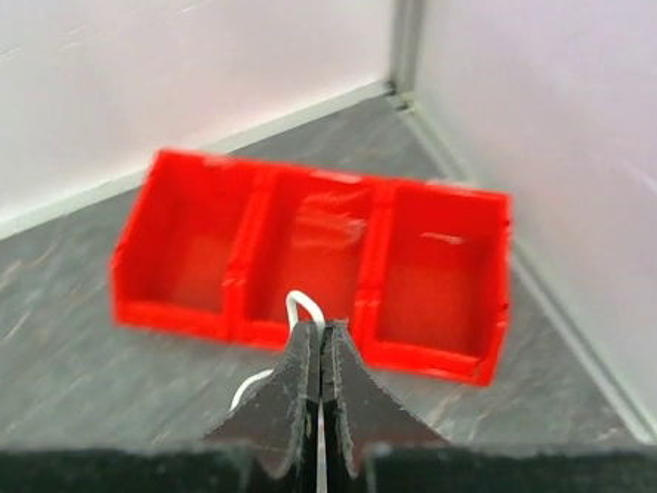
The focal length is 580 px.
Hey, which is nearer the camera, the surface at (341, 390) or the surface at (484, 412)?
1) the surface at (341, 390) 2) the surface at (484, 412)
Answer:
1
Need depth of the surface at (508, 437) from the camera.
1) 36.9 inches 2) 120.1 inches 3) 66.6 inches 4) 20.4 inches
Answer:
4
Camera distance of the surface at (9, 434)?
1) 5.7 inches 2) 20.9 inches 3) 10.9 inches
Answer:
2
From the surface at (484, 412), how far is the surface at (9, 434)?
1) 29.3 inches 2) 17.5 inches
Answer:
2
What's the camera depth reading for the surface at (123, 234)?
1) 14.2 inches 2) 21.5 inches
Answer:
2
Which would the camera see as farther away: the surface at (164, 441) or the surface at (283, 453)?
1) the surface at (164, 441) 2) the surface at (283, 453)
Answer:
1
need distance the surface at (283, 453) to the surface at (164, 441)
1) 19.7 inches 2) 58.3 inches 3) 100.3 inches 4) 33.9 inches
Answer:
1
